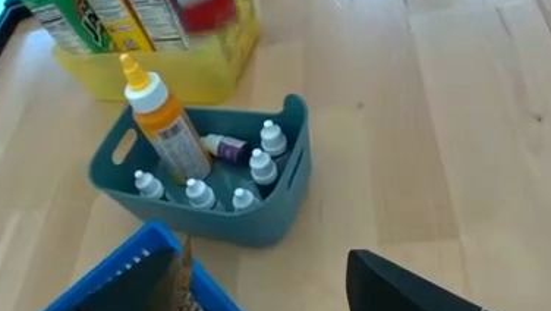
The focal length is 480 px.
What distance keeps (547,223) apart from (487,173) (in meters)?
0.047

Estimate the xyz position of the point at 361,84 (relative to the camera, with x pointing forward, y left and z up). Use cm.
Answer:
(41.2, -7.0, 5.8)

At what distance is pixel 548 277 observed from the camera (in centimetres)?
27.6

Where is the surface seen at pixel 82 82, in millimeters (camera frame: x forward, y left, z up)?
(480, 202, 76)

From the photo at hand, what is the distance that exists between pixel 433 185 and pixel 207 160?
0.549 ft

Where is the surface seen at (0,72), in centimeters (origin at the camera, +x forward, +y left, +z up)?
(60.7, 37.2, 11.3)

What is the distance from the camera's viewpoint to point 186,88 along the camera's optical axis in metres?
0.442

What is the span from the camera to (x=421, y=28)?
0.437m

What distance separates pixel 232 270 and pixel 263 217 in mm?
54

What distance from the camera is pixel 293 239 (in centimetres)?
33.0

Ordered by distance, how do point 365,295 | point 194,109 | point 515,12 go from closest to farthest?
1. point 365,295
2. point 194,109
3. point 515,12

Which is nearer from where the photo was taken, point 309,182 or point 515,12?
point 309,182

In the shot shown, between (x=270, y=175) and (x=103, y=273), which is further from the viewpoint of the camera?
(x=270, y=175)

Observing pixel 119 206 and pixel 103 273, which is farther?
pixel 119 206

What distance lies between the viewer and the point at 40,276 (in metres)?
0.365

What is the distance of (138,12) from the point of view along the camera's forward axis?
433mm

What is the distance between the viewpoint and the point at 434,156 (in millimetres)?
346

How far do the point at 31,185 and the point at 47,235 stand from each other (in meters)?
0.075

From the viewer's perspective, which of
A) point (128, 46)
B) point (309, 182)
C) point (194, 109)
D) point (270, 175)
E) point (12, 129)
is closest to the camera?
point (270, 175)

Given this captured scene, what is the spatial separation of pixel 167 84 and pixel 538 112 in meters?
0.296

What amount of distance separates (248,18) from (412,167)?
0.217m

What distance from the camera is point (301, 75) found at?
0.439 metres

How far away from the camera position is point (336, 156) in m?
0.369
